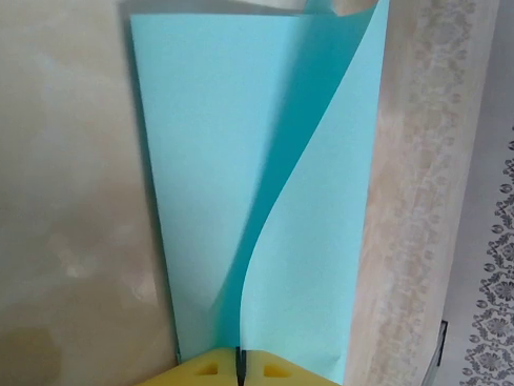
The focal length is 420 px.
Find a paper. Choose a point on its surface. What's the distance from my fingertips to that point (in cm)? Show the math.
Where the fingertips would meet: pixel (241, 373), depth ≈ 9.4 cm
Paper: pixel (260, 103), depth ≈ 8.6 cm
Forward = object depth - fingertip depth = 8.6 - 9.4 = -0.8 cm
Right of the fingertips ≈ 0.4 cm
Down from the fingertips ≈ -5.9 cm
Distance = √(forward² + right² + down²) = √((-0.8)² + 0.4² + (-5.9)²) = 6.0 cm
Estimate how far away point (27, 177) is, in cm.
5.3
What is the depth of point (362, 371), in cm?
22.9
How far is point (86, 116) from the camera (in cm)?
5.9
